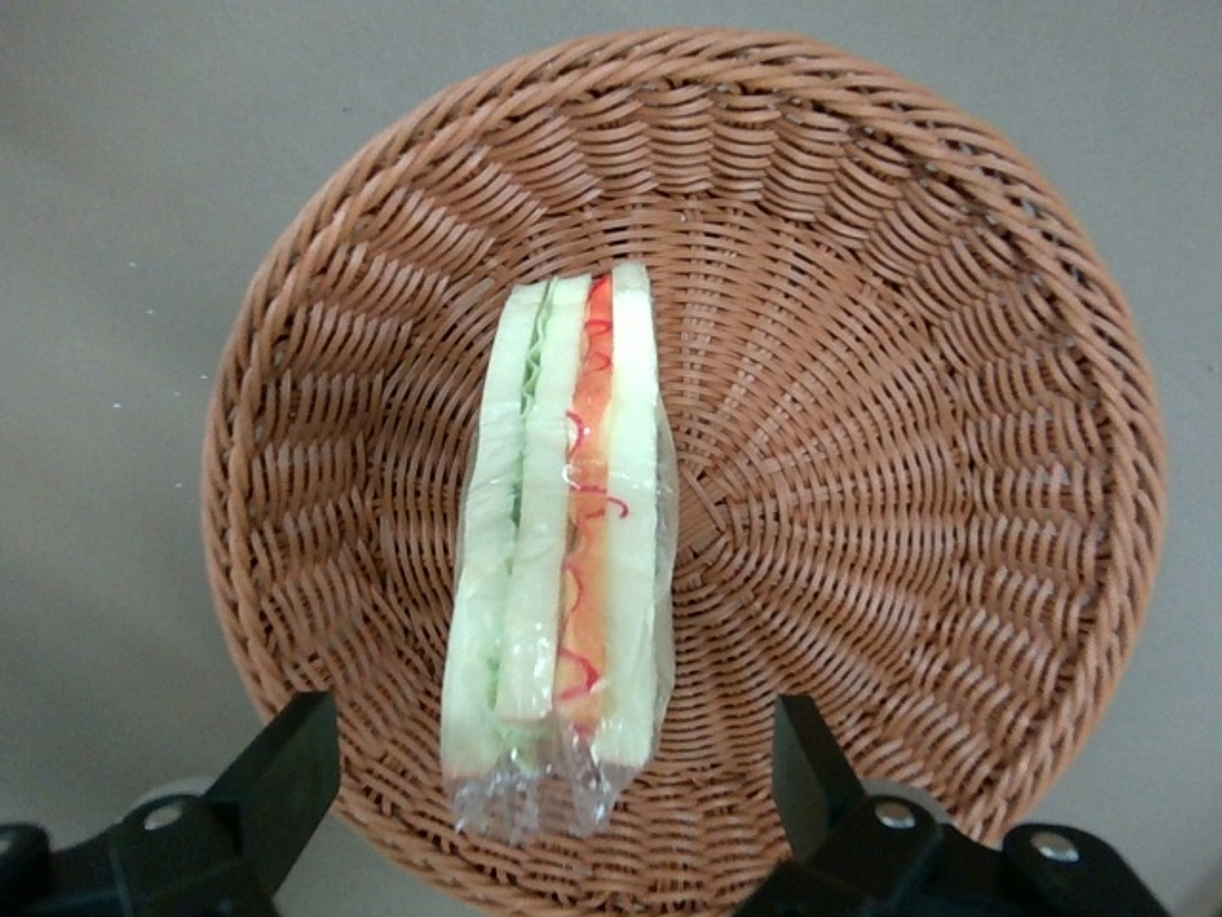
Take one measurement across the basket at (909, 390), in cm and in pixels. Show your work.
True span ≈ 28.8 cm
Opposite edges: (212, 589), (1138, 348)
Span in the image = √((1138 − 212)² + (589 − 348)²) = 957 px
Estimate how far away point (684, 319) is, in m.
0.25
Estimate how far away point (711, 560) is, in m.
0.27
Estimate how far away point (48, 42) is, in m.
0.25
